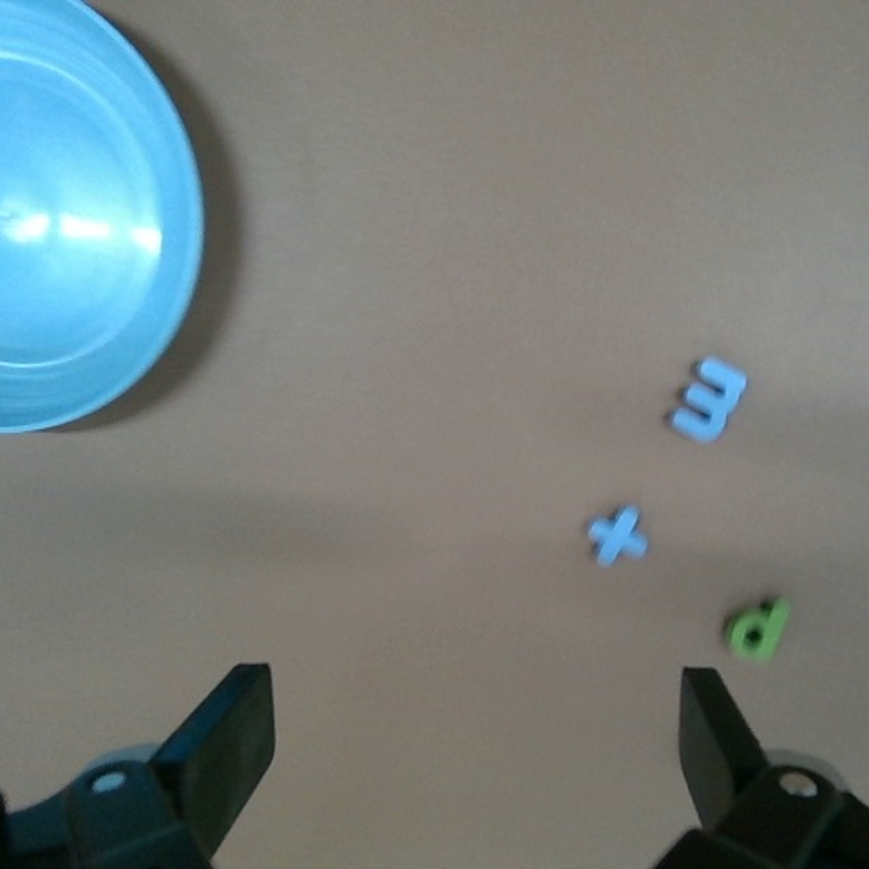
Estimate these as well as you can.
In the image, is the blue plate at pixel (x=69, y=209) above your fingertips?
yes
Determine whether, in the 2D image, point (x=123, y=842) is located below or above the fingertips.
below
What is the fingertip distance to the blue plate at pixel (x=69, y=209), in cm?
30.7
